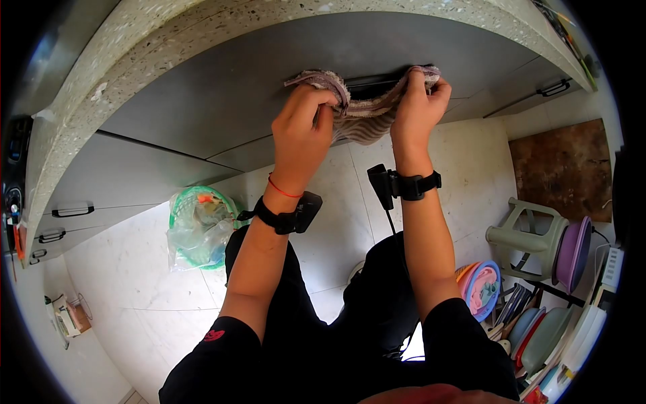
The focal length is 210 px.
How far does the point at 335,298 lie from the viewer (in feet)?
2.708

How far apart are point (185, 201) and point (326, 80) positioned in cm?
62.4

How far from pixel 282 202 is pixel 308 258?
595 mm

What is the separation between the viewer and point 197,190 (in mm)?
568

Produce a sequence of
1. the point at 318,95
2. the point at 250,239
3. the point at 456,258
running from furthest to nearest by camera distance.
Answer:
the point at 456,258, the point at 250,239, the point at 318,95

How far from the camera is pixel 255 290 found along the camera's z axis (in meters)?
0.300

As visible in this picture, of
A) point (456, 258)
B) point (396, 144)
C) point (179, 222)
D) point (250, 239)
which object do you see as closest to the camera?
point (396, 144)

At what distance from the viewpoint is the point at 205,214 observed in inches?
25.39

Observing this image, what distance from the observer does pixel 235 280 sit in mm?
310

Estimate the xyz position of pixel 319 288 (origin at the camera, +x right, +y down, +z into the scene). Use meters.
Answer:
(0.018, 0.381, 0.824)

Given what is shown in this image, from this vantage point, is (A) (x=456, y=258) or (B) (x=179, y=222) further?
(A) (x=456, y=258)

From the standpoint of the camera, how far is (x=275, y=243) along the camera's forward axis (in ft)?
1.004

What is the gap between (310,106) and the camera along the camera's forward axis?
7.84 inches

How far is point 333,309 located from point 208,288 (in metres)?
0.597

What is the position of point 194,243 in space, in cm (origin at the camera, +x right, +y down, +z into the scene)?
(-34.6, 12.7, 51.0)

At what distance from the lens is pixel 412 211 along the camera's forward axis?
28.9cm

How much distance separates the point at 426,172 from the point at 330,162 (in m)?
0.581

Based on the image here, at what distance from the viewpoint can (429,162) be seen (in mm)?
257

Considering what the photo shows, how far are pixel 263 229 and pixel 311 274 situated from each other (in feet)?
1.977

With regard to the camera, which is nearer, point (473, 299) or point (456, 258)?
point (473, 299)

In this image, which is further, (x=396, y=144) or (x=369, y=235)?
(x=369, y=235)

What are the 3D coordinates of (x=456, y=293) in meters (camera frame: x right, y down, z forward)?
(0.224, 0.150, 0.246)

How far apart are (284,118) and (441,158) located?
0.851m
